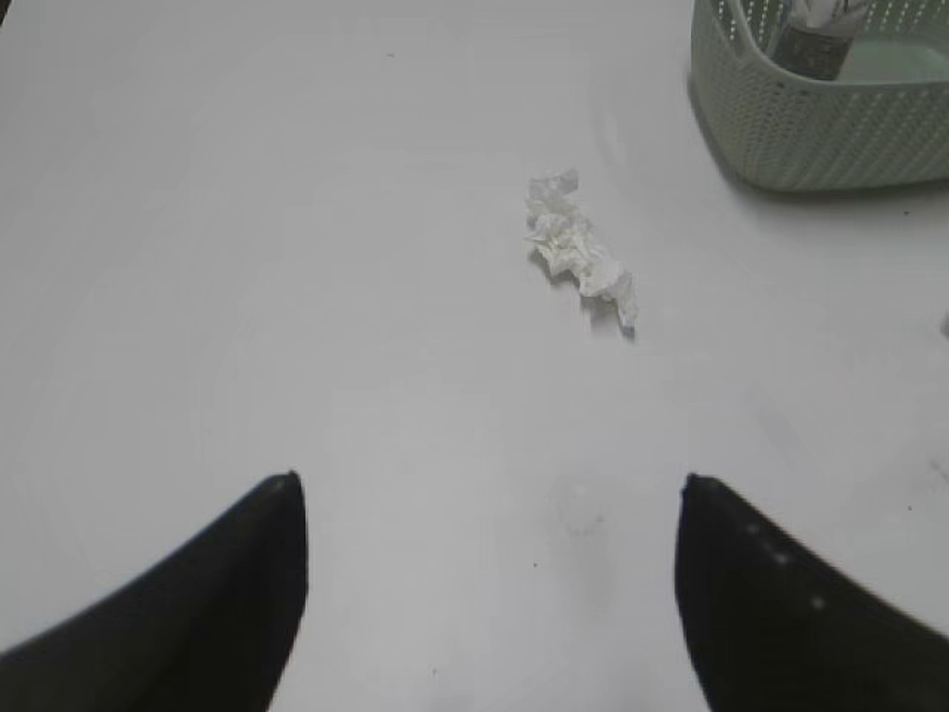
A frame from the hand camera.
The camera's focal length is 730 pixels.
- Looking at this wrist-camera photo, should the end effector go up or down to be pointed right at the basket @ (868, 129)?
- Should be up.
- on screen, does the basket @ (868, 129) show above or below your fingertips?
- The basket @ (868, 129) appears above the fingertips in the photo.
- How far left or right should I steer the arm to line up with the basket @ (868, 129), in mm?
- 193 mm to the right to line up with the basket @ (868, 129).
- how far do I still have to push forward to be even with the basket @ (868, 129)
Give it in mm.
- Approximately 283 mm.
